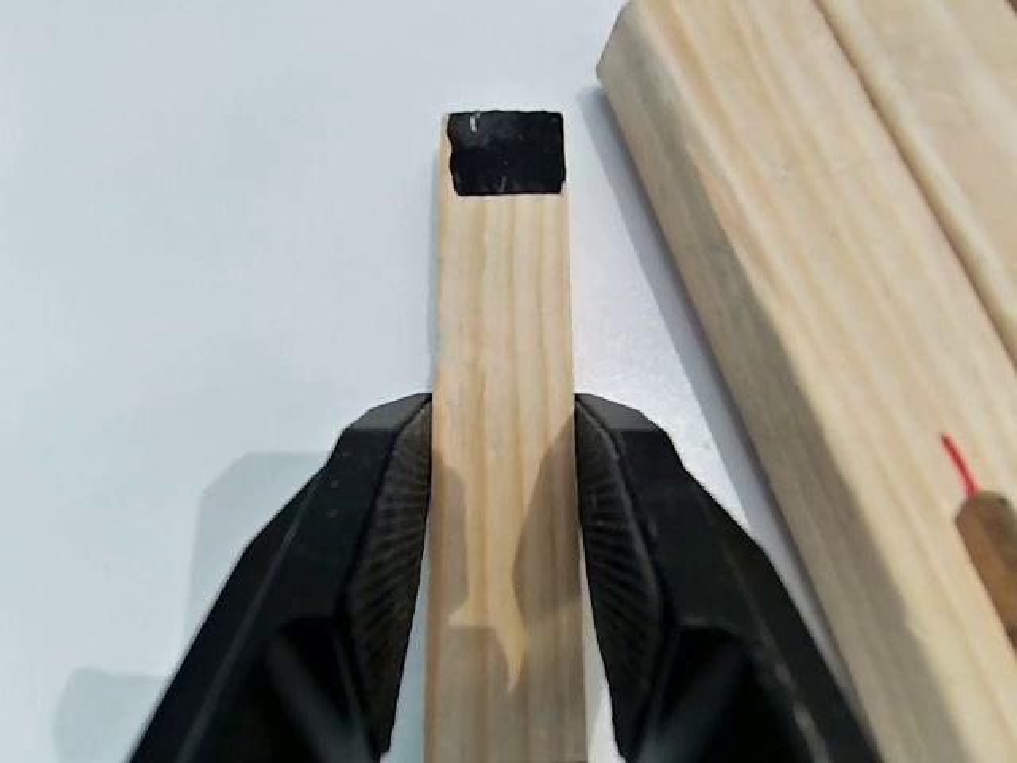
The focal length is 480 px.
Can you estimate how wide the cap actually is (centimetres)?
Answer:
2.4
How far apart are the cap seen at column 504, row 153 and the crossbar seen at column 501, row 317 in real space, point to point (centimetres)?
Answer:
3.7
